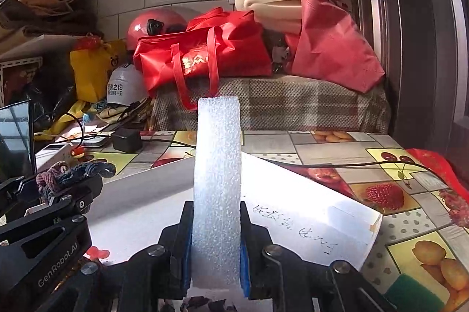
What's the range from the camera to the white foam block (mm)? Digits only.

108

Teleop here, how wide is the white foam block so I can set the jaws (mm)? Digits only.

21

